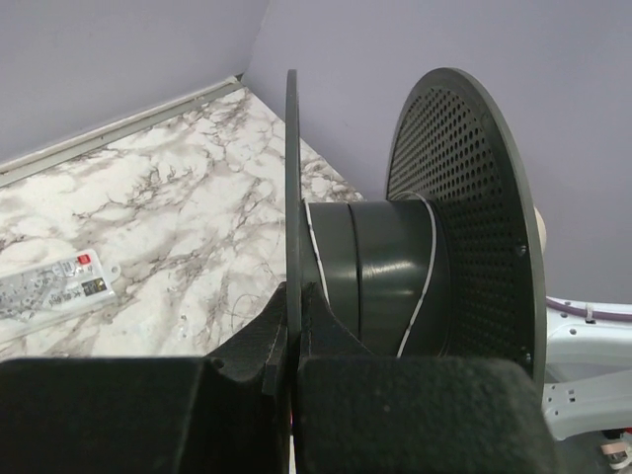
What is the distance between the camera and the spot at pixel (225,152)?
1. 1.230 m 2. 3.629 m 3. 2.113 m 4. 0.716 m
4

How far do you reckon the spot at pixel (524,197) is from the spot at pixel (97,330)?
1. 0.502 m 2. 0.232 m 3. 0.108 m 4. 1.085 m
1

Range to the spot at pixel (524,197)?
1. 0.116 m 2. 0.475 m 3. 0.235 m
1

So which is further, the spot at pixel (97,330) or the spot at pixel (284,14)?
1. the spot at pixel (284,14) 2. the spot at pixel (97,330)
1

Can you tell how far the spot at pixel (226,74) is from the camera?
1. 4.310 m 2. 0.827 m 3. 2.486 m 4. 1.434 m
2

